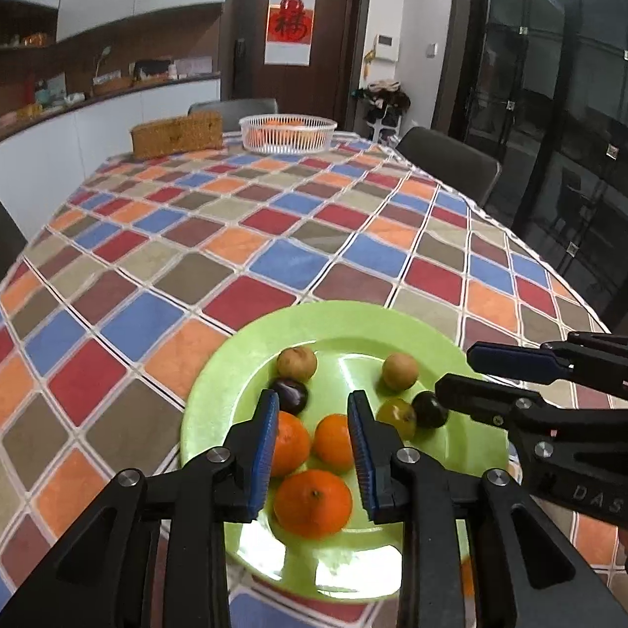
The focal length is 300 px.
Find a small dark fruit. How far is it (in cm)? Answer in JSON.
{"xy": [292, 395], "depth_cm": 18.7}
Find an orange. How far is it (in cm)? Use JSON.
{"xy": [312, 506], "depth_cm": 12.9}
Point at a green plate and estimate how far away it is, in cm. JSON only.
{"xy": [355, 564], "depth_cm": 12.4}
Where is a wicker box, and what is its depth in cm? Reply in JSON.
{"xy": [194, 132], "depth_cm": 64.9}
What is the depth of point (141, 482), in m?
0.06
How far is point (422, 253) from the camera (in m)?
0.38
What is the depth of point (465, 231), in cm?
45.1
